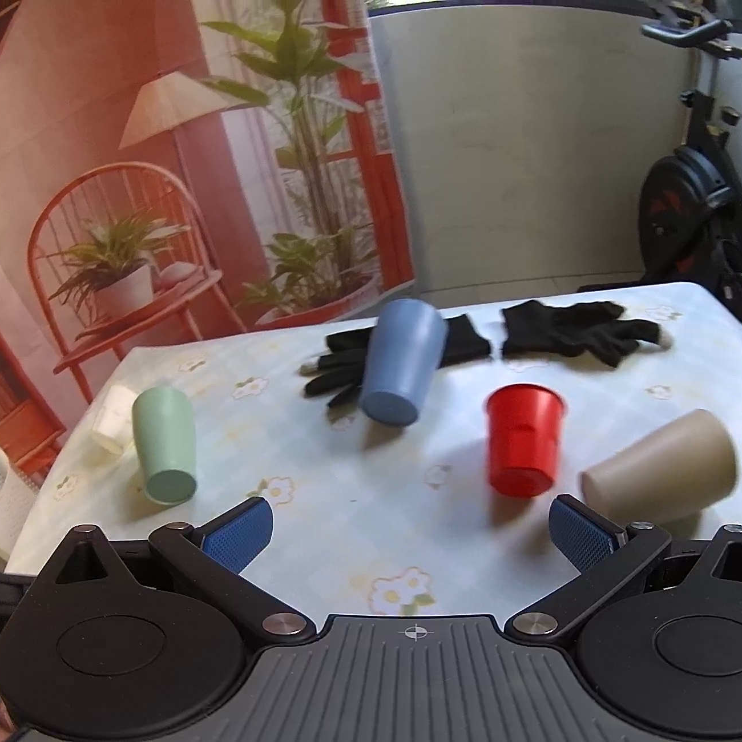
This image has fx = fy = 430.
Q1. If I exchange the positions of the green cup at (165, 451) and the red cup at (525, 437), which way does the red cup at (525, 437) travel in this photo, left or right?
a. right
b. left
A1. b

Q2. If this shot were displayed mirrored, like a selfie preview, is the white cup at (111, 426) on the right or left of the blue cup at (402, 366)?
a. right
b. left
A2. a

Q3. In a horizontally flipped copy of this image, which side of the blue cup at (402, 366) would the white cup at (111, 426) be on, right or left?
a. left
b. right
A3. b

Q4. Suppose a hand passes sideways just in front of the lens, blocking the green cup at (165, 451) earlier than the beige cup at (665, 466). From which side, right or left, did it enter?
a. right
b. left
A4. b

